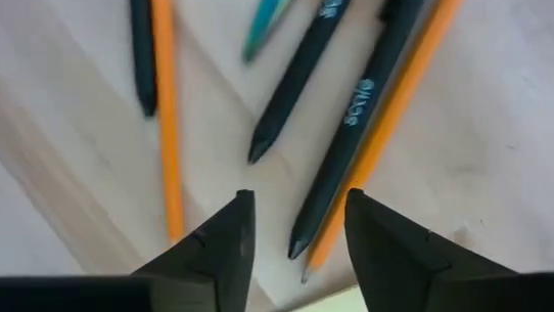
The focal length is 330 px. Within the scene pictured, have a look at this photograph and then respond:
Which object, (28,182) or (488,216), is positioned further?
(28,182)

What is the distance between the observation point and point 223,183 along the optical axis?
151 millimetres

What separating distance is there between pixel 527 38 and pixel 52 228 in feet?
0.756

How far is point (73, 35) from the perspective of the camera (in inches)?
5.99

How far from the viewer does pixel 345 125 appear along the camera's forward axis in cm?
13.1

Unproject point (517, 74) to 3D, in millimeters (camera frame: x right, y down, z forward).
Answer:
(88, -30, 121)

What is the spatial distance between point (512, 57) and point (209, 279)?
12.9cm

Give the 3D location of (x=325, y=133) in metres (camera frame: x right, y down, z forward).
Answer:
(0.020, -0.009, 0.138)

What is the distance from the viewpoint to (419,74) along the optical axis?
127 mm

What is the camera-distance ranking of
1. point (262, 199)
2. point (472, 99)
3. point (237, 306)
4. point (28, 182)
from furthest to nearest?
point (28, 182), point (262, 199), point (472, 99), point (237, 306)

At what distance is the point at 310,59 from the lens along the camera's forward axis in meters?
0.129

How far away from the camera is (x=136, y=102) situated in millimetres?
152

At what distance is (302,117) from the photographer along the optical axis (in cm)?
13.9

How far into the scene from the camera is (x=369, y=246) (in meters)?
0.085

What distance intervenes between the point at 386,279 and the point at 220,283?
0.127ft

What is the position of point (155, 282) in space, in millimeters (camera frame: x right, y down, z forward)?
(-13, 14, 36)

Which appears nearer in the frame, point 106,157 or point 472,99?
point 472,99

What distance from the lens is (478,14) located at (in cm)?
12.0

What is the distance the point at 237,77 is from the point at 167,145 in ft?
0.145

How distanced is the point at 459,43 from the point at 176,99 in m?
0.116

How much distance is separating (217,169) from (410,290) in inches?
4.00

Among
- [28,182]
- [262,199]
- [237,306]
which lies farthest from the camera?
[28,182]
